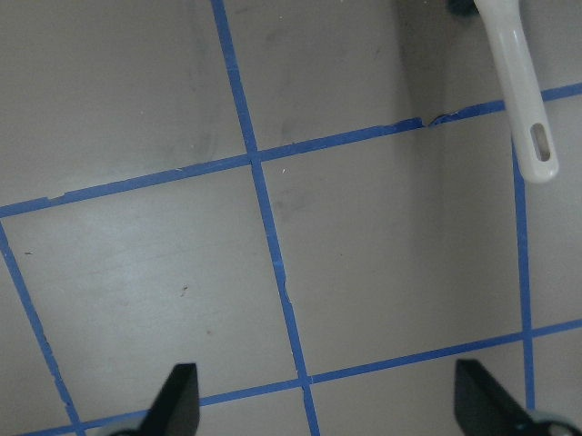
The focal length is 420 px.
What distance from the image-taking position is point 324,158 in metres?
0.381

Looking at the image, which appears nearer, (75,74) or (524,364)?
(75,74)

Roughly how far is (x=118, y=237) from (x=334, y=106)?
0.759 feet

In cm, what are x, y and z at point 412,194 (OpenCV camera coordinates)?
(10.8, -1.9, 39.4)

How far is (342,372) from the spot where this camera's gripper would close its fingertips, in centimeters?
30.4

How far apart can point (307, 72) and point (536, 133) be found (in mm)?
184

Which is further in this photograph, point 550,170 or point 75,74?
point 75,74

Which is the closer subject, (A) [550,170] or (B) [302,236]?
(A) [550,170]

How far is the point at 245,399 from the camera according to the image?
445 millimetres

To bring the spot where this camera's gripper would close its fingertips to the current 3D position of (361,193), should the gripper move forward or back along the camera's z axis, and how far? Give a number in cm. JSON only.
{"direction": "forward", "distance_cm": 23.2}

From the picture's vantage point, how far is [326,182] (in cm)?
38.7

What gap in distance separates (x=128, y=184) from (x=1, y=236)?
0.130 meters

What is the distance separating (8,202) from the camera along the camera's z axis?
37.8cm

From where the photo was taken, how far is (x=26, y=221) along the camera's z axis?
1.257 feet

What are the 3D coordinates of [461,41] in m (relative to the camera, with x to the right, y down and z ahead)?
(0.141, -0.149, 0.359)

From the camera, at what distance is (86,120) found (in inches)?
14.26

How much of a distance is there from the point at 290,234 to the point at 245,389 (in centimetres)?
17.7

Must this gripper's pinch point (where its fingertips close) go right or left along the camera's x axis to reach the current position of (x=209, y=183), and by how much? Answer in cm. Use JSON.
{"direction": "left", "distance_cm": 9.0}

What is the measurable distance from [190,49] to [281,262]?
0.675 feet

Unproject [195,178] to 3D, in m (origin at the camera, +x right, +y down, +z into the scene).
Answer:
(-0.092, -0.033, 0.380)

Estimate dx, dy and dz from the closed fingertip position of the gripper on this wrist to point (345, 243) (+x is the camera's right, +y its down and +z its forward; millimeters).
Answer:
(36, -32, 244)

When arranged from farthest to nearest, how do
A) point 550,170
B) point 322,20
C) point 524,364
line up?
point 524,364 → point 322,20 → point 550,170

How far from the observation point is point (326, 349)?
0.434m

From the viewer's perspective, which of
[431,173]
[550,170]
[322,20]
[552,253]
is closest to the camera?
[550,170]

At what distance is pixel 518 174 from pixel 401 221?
11.7 cm

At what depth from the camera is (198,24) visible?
0.346m

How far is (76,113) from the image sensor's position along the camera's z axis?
1.182 feet
